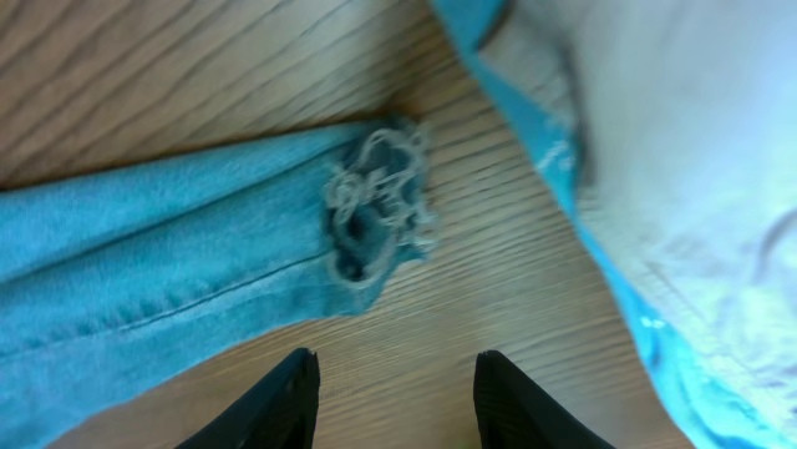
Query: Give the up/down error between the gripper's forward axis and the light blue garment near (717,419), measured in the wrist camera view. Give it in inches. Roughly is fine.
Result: Approximately 7 in down.
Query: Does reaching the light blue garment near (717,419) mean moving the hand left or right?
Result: The light blue garment near (717,419)? right.
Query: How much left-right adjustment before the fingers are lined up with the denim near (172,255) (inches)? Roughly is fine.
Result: 5 in to the left, approximately.
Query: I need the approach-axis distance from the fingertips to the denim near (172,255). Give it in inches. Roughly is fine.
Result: Still 4 in.
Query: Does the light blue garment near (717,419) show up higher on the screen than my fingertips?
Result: No.
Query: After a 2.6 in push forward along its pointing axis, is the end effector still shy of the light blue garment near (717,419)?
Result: yes
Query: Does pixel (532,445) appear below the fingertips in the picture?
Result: Yes.
